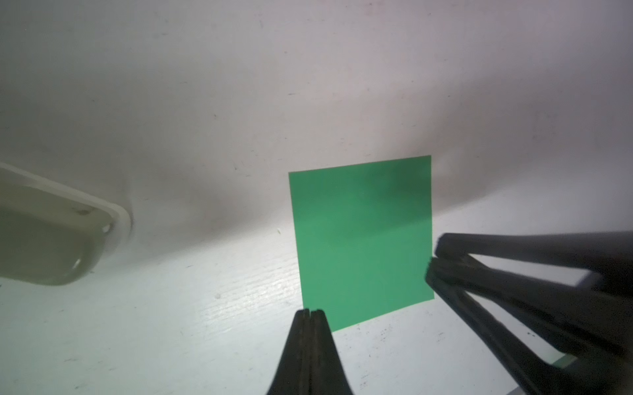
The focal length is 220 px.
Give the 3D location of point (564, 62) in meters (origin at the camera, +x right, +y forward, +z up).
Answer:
(0.245, 0.214, 0.121)

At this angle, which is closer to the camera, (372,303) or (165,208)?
(165,208)

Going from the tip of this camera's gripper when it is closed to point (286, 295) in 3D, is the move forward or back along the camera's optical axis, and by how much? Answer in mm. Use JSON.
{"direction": "forward", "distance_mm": 62}

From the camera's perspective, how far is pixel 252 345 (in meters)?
0.154

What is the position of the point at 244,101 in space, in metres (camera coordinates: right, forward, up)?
(-0.042, 0.135, 0.053)

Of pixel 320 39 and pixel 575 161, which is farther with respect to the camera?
pixel 575 161

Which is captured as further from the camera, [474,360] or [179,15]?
[474,360]

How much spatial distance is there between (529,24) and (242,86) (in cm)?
25.5

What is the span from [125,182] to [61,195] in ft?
0.097

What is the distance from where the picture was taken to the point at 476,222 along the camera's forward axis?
0.669 ft

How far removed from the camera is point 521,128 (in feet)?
0.679

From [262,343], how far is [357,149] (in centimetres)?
14.5

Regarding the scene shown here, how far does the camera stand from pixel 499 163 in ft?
0.669

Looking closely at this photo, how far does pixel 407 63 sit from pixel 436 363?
0.250 meters

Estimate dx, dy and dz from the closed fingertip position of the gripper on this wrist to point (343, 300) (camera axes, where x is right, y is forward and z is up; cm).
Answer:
(2.3, 7.6, -2.6)

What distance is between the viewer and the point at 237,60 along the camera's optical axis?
131 millimetres

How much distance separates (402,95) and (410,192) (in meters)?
0.070

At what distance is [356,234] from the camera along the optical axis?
0.168m

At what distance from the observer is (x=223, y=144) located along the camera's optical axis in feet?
0.440

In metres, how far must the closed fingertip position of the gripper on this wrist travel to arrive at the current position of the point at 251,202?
0.077

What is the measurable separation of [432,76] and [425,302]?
17.9 cm

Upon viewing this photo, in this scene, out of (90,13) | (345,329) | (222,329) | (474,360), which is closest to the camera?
(90,13)

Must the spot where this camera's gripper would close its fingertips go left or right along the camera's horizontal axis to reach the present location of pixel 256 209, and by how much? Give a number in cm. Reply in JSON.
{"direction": "left", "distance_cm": 3.7}

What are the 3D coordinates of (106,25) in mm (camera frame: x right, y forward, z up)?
(-105, 112, 81)

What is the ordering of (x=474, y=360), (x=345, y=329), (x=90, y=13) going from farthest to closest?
(x=474, y=360), (x=345, y=329), (x=90, y=13)

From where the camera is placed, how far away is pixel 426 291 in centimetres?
19.6

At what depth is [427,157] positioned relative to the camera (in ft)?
0.588
